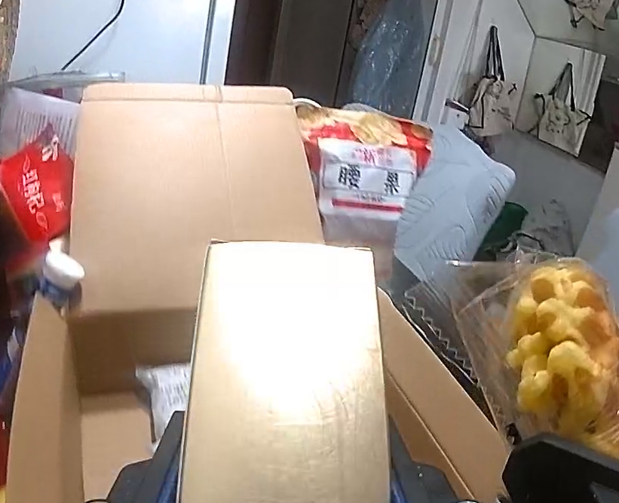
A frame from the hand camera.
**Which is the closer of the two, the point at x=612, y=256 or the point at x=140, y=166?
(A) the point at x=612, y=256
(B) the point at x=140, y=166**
B

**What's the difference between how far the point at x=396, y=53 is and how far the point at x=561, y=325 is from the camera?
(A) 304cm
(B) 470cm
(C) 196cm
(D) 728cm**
C

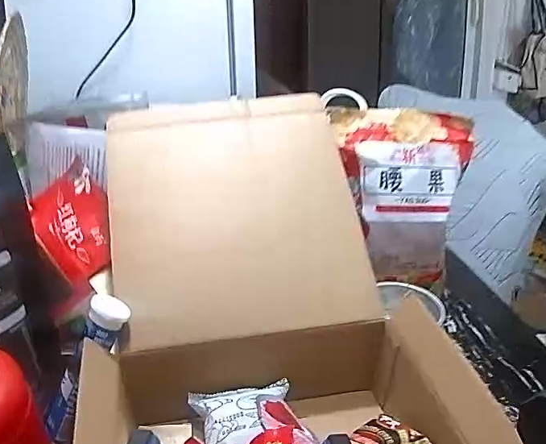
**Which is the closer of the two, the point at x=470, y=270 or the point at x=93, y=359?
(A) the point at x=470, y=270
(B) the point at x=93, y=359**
B

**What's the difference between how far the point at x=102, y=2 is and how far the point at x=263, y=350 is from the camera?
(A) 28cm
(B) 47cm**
B

